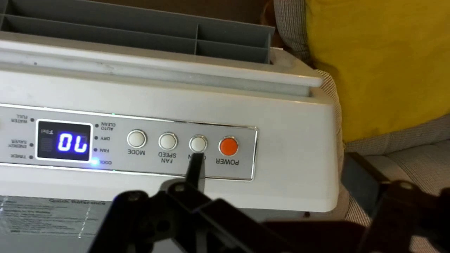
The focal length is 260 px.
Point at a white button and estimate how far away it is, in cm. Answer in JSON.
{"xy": [198, 143], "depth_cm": 22.4}
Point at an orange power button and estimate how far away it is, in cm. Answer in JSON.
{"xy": [229, 146], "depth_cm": 22.7}
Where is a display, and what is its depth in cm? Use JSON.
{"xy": [64, 141], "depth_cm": 21.1}
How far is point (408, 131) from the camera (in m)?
0.69
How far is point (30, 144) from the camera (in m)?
0.21
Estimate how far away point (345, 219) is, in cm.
55.5
